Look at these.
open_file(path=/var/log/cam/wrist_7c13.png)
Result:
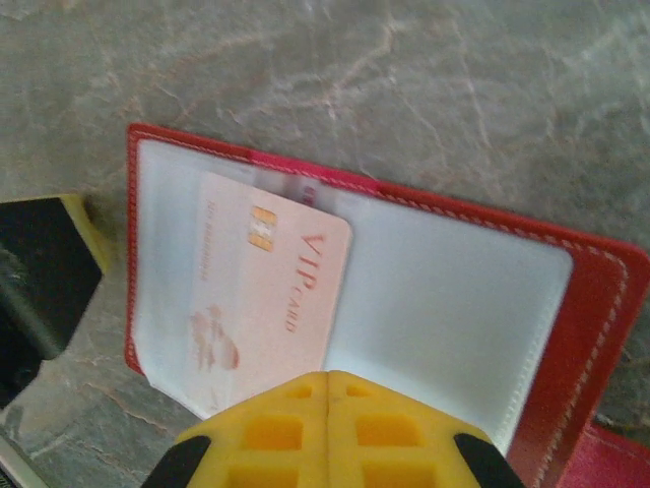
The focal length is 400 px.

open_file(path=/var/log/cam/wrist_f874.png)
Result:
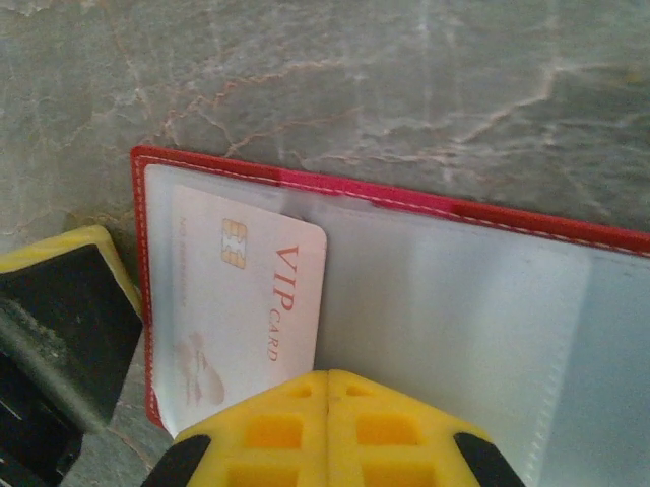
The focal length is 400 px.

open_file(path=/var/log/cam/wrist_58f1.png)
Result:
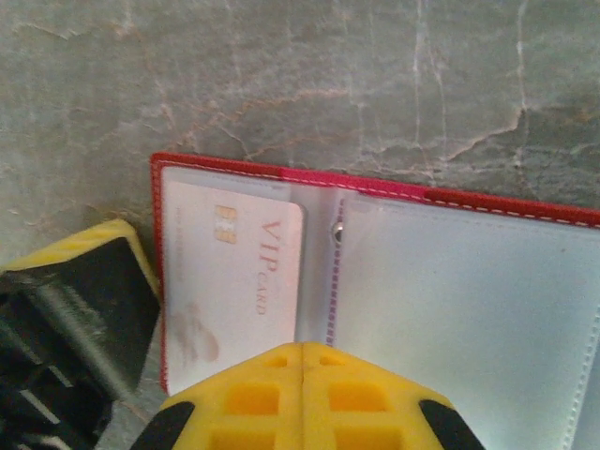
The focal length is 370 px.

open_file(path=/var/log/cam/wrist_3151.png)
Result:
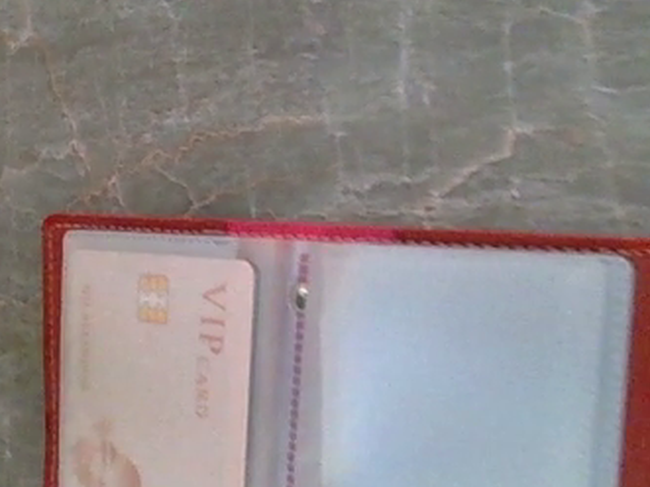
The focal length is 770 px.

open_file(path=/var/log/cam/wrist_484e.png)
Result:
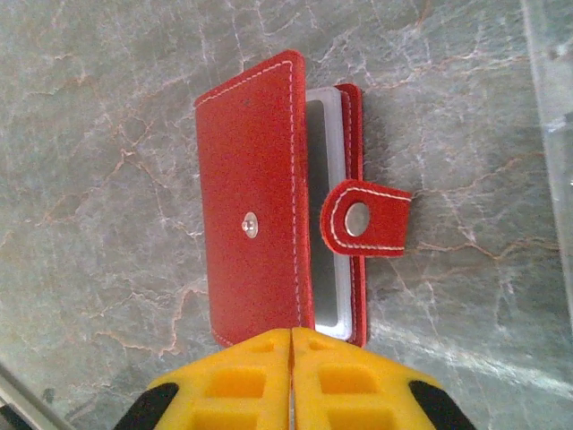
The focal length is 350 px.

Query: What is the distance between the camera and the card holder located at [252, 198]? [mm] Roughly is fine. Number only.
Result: 126
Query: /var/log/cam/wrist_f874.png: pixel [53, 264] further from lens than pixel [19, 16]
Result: Nope
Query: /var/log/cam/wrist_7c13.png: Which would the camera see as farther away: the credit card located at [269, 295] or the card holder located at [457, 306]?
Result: credit card
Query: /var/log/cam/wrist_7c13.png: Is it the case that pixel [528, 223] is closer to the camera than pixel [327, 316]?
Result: Yep
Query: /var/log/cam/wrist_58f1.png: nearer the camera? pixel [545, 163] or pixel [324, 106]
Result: pixel [545, 163]
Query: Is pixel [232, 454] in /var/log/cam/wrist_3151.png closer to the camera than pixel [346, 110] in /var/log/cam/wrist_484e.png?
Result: Nope
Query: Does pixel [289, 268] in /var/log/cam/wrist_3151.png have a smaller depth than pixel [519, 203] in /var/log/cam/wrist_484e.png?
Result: Nope
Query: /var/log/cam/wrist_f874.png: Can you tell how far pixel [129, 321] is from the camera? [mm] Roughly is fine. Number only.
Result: 133
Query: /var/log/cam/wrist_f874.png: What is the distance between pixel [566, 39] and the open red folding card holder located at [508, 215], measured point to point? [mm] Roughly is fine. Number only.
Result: 30
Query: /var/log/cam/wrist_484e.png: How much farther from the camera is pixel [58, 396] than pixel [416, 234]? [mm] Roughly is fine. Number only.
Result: 194
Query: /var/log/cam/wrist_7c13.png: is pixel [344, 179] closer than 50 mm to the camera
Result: Nope
